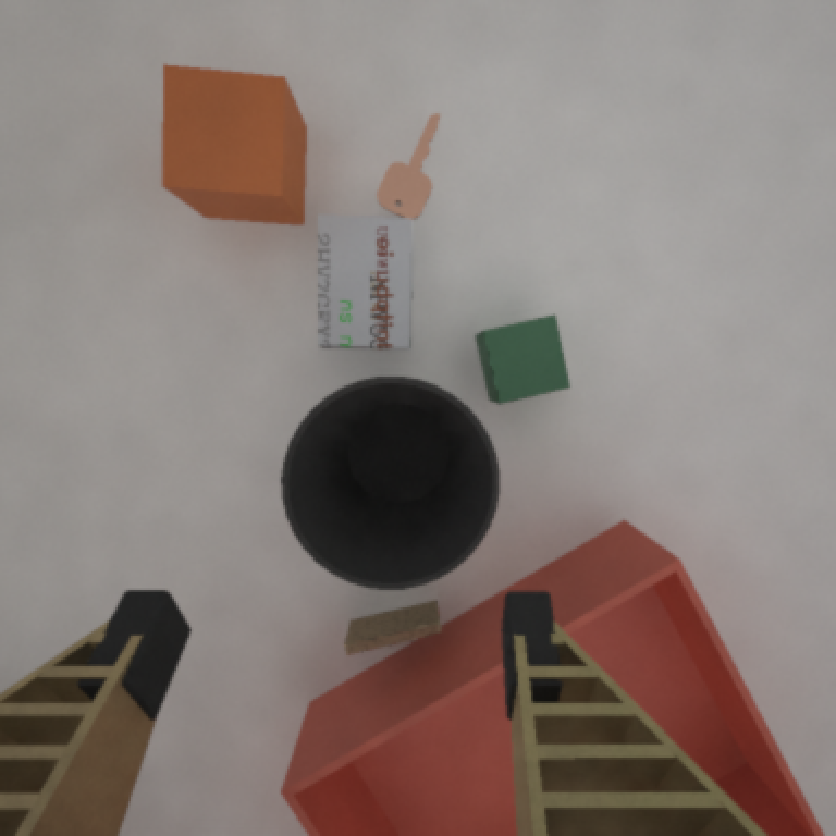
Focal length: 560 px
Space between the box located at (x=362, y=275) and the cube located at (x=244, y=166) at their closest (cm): 1.0
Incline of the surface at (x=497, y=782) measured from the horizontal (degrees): 0
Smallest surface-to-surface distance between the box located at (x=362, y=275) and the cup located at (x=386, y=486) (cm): 2.5
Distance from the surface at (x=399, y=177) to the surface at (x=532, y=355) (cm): 12.7
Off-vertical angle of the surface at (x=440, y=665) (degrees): 0
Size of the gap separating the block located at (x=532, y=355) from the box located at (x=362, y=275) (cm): 3.7
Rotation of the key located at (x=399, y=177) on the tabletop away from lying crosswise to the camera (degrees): 66
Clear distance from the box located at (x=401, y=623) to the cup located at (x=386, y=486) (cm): 5.5
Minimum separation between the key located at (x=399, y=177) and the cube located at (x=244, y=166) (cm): 4.0
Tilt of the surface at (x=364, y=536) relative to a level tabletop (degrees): 81
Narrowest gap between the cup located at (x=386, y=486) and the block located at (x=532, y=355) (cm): 2.4
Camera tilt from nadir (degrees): 5
